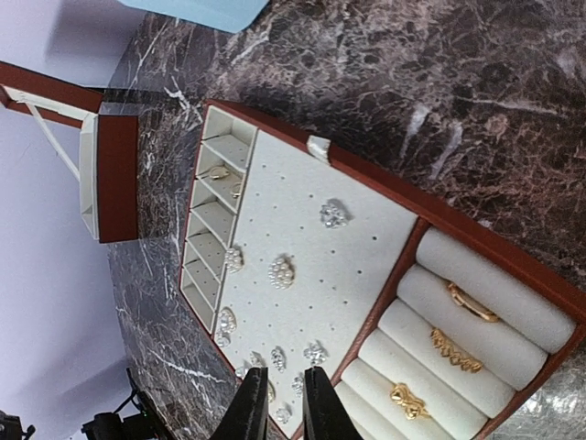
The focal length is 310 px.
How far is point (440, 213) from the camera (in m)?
0.091
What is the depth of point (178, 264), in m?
0.302
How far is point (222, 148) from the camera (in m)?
0.182
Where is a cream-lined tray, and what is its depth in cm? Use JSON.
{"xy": [367, 298], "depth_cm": 10.8}
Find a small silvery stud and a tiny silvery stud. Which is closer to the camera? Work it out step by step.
Small silvery stud: pixel (277, 355), depth ~ 14.9 cm
Tiny silvery stud: pixel (334, 215), depth ~ 11.4 cm
Depths: 11.4 < 14.9
Closer to the camera: tiny silvery stud
